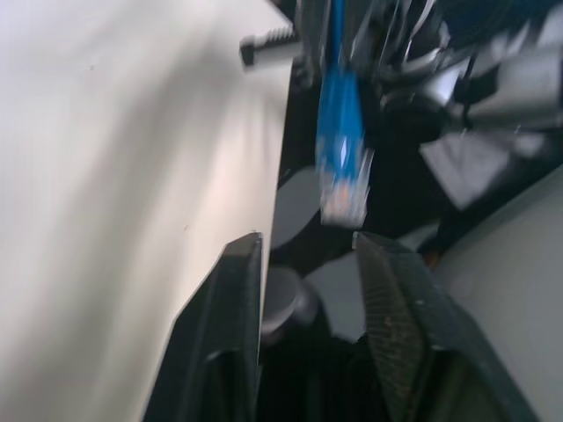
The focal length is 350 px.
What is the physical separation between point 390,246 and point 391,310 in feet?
0.055

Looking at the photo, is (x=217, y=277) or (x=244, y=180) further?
(x=244, y=180)

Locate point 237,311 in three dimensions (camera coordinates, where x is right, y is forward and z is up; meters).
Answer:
(-0.008, 0.064, -0.018)

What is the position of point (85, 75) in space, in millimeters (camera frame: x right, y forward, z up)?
(-115, 202, 82)

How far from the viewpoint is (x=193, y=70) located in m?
0.277

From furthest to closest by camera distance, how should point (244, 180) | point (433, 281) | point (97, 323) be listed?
point (244, 180) > point (97, 323) > point (433, 281)

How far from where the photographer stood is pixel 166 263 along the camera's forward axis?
0.182m

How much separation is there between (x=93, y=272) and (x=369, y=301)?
0.124 meters

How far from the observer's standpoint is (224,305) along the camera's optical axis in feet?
0.215

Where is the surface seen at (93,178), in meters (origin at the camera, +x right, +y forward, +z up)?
(-0.095, 0.175, 0.018)

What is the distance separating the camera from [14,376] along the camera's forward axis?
0.117 metres

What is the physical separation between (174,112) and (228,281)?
0.651ft

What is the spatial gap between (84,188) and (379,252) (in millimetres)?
151

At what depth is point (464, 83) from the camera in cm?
29.9

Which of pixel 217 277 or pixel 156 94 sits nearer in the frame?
pixel 217 277

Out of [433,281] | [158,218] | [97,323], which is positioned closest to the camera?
[433,281]

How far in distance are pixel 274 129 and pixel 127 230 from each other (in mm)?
186

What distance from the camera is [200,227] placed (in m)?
0.210

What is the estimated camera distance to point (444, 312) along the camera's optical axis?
0.199 ft

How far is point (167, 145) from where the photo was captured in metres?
0.221

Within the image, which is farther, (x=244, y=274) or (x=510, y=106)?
(x=510, y=106)

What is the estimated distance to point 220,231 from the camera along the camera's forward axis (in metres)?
0.218

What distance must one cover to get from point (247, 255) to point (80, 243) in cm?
11.2
